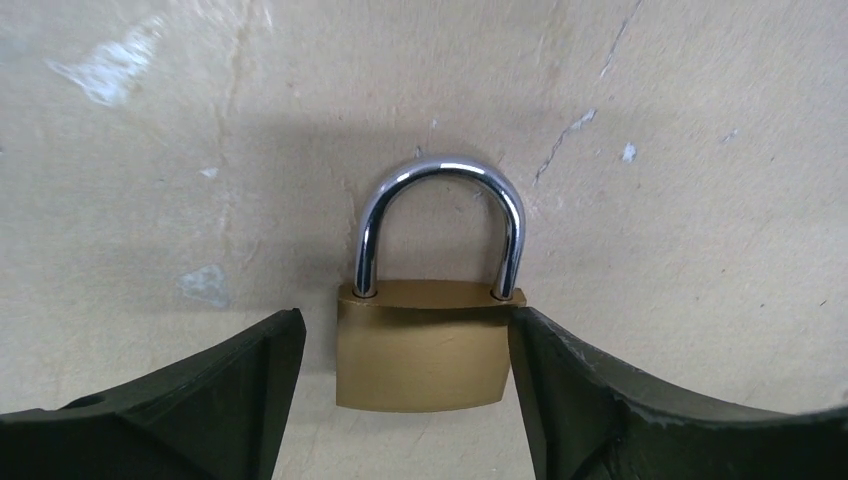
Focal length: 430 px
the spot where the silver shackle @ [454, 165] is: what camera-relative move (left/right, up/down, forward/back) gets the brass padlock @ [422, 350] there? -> 0.011 m right, 0.064 m up and 0.020 m back
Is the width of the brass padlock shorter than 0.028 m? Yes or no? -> no
